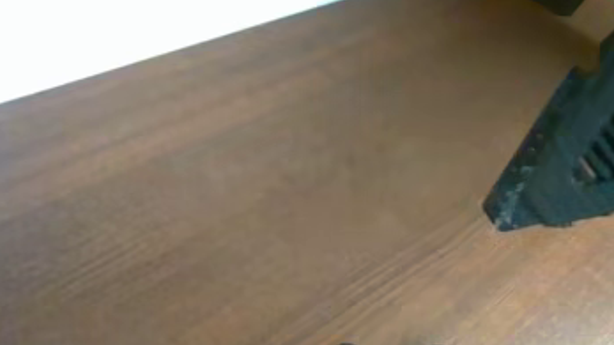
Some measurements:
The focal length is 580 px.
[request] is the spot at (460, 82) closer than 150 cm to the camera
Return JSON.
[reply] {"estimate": true}
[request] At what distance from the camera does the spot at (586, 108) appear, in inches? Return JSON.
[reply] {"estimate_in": 6.5}
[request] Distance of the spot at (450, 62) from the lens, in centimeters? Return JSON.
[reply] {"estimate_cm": 82.8}
